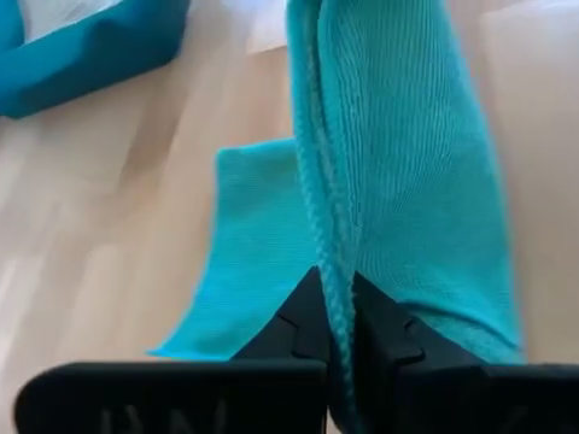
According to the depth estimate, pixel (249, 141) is 29 cm from the camera.
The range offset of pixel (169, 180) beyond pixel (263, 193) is 5 cm.
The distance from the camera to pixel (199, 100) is 34 cm.
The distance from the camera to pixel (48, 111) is 44 cm.
